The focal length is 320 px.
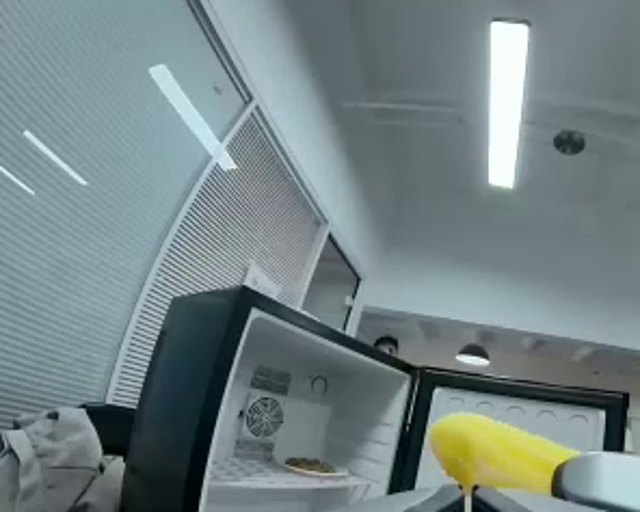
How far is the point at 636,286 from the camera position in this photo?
86.06 inches

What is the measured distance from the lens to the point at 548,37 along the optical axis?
187.8 centimetres

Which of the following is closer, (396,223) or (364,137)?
(364,137)

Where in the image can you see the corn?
[502, 454]

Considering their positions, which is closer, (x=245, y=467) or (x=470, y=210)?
(x=245, y=467)

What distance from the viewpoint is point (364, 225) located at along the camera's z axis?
3.24 m

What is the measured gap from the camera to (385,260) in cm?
344.6

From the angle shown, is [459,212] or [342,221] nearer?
[342,221]

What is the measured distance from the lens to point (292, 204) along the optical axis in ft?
7.49

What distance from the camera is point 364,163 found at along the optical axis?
305.8cm

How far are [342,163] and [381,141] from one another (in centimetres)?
67.9

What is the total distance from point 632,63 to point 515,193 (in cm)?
166.6

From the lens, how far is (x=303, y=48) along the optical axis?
210.3 cm

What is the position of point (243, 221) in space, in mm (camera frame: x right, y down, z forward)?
(-414, -187, 1902)

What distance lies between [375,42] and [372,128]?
0.78 m

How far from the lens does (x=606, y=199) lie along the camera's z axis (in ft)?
7.94

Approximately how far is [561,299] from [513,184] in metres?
1.38

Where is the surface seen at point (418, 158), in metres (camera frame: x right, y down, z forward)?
(0.905, -0.985, 3.147)

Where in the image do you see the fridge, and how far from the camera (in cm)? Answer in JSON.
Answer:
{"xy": [254, 418], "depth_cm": 62.0}
